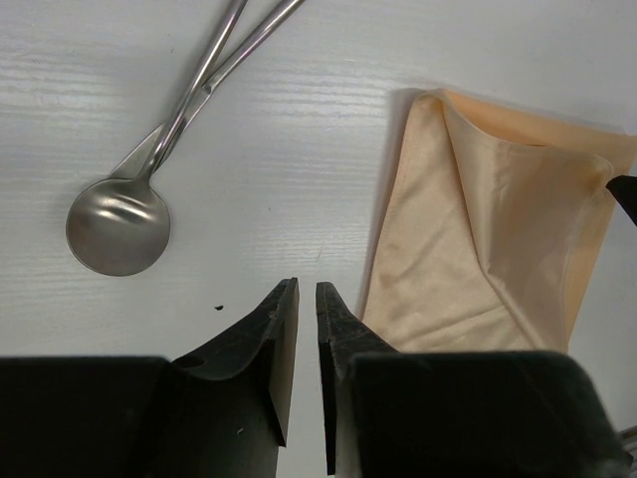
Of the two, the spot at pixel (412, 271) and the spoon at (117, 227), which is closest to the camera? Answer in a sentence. In the depth comparison of the spot at pixel (412, 271) and the spoon at (117, 227), the closer one is the spoon at (117, 227).
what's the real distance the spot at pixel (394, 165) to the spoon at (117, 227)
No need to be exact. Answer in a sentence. distance from the spot at pixel (394, 165) to the spoon at (117, 227) is roughly 7 inches
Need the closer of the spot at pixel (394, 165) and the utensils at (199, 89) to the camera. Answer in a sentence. Weighing the spot at pixel (394, 165) against the utensils at (199, 89) for camera distance, the nearer is the utensils at (199, 89).
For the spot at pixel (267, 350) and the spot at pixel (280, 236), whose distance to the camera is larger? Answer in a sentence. Of the spot at pixel (267, 350) and the spot at pixel (280, 236), the one sitting further away is the spot at pixel (280, 236).
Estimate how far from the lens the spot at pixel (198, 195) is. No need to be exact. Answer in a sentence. Measured from the camera, the spot at pixel (198, 195) is 9 inches away.
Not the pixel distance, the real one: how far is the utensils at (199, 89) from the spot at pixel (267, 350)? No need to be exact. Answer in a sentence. The real-world distance between the utensils at (199, 89) and the spot at pixel (267, 350) is approximately 7 inches.
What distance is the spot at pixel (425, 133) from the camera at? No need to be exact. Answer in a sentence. By my estimate, the spot at pixel (425, 133) is 11 inches from the camera.
